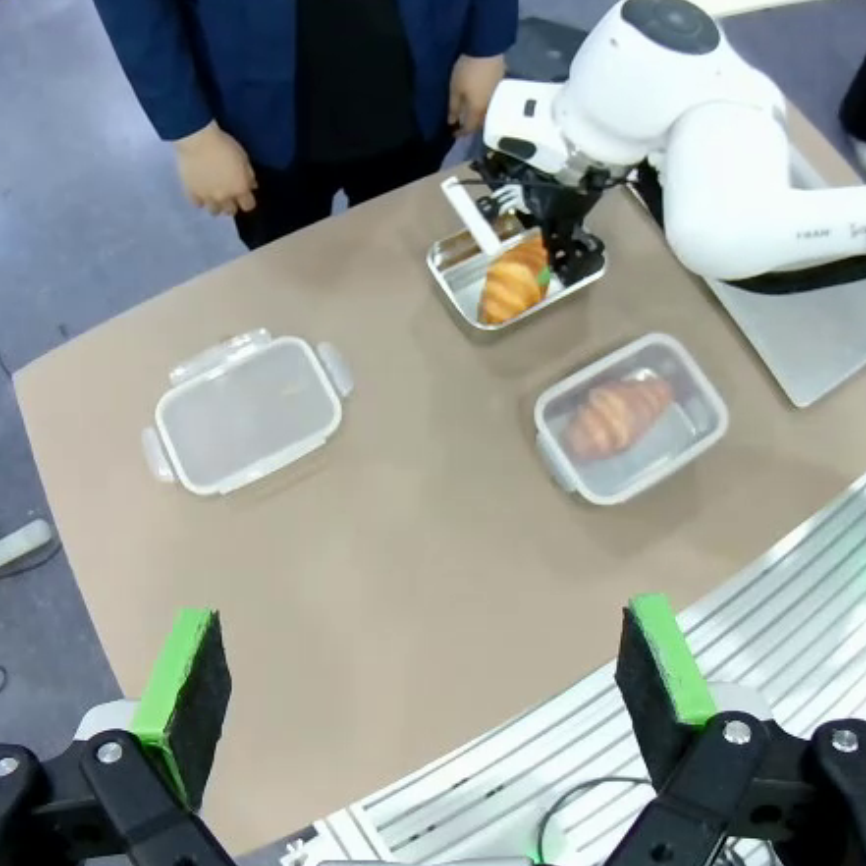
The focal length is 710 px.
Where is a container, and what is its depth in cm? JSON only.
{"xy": [692, 423], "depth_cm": 75.1}
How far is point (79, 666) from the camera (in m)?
1.471
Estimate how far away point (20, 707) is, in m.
1.427
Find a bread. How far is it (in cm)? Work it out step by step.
Pixel: (617, 413)
Opposite edges: (603, 386), (631, 442)
Apparent size = sqrt((631 - 603)^2 + (442 - 386)^2) = 63 px
Actual size: about 6.6 cm
Depth = focal length * actual size / apparent size = 710 * 6.6 / 63 = 74.4 cm
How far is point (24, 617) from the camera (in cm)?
150.5
